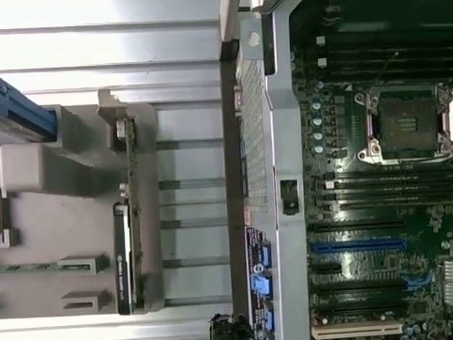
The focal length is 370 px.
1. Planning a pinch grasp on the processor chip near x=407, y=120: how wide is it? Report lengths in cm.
5.7
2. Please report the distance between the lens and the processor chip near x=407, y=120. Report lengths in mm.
360
